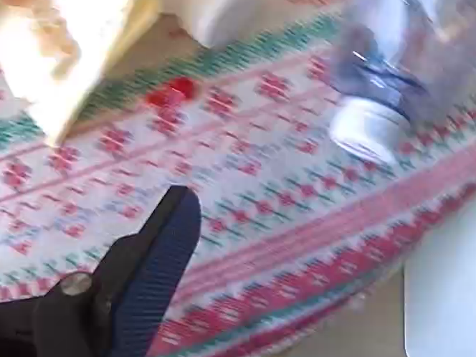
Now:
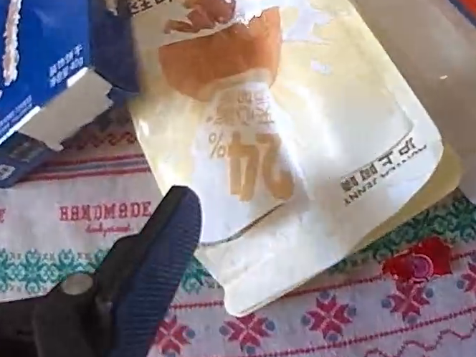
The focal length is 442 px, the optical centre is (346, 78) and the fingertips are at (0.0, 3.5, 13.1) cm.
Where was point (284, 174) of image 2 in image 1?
[68, 40]
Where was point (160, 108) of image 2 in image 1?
[0, 19]
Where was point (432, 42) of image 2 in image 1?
out of view
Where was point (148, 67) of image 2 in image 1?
out of view
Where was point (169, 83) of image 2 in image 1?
[4, 2]
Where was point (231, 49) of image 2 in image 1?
out of view
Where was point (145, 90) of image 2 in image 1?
out of view
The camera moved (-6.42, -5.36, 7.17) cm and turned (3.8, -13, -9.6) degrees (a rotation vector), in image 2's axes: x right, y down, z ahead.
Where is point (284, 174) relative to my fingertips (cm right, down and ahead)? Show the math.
In image 1: (68, 40)
Lens distortion: too large to triangulate
Estimated depth: about 13.0 cm
Right of the camera = (x - centre x) * depth / focal length = (284 - 346) * 13.0 / 442 = -1.8 cm
Down from the camera = (y - centre y) * depth / focal length = (174 - 78) * 13.0 / 442 = 2.8 cm
From the fingertips = (right, down, depth) - fingertips = (-1.8, 2.8, 13.0) - (0.0, 3.5, 13.1) = (-1.8, -0.7, -0.1) cm
Between the fingers? yes
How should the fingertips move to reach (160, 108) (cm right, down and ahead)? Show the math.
In image 1: (0, 19)
Lens distortion: too large to triangulate
Estimated depth: about 14.0 cm
Right of the camera: about -6.3 cm
Down from the camera: about 1.0 cm
From the fingertips = (right, down, depth) - fingertips = (-6.3, 1.0, 14.0) - (0.0, 3.5, 13.1) = (-6.3, -2.5, 0.9) cm
Between the fingers? no
